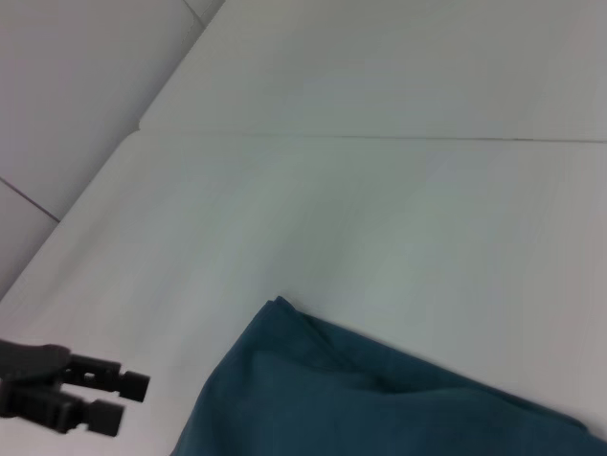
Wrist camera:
In camera coordinates, the spot at (278,64) has a depth of 28.5 in.
Relative to the camera, the spot at (499,153) sits at a depth of 17.6 in.
Relative to the camera, the spot at (305,322) sits at a depth of 17.6 in.
The spot at (436,357) lies at roughly 14.7 in from the camera.
The spot at (220,125) is more remote from the camera than the spot at (21,422) by 5.2 in.
The Euclidean distance from the spot at (436,357) to the spot at (220,125) measures 17.5 in.
The distance between the lens and the spot at (582,411) is 12.2 in.
Going straight from the spot at (305,322) to the spot at (278,64) covers 15.4 in.
